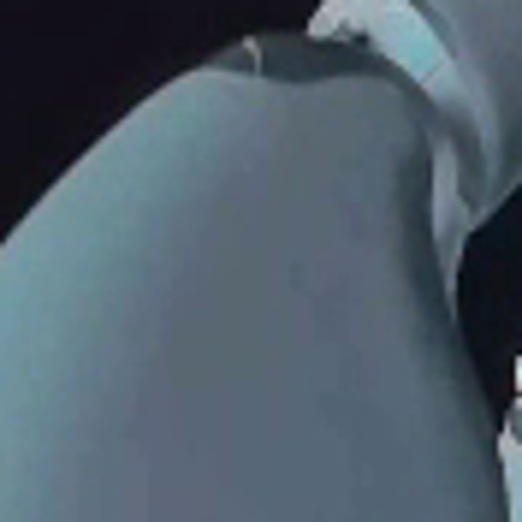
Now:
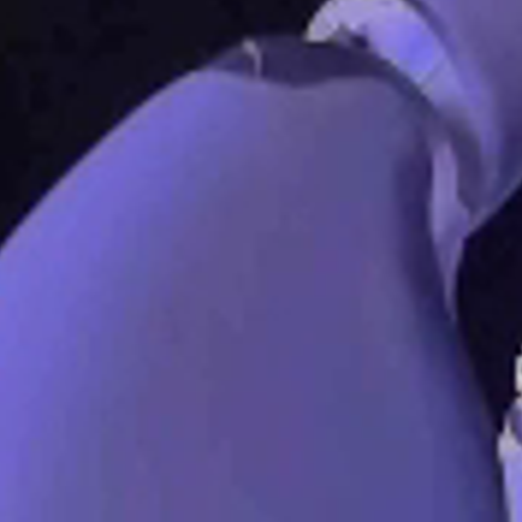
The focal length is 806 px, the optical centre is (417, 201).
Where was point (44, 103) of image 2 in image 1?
[48, 101]
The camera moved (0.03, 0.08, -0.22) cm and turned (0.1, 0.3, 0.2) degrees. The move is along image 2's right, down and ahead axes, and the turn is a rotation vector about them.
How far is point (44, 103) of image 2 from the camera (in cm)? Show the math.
Same point in image 1: (48, 101)
Lens distortion: too large to triangulate
Estimated depth ~ 60.7 cm
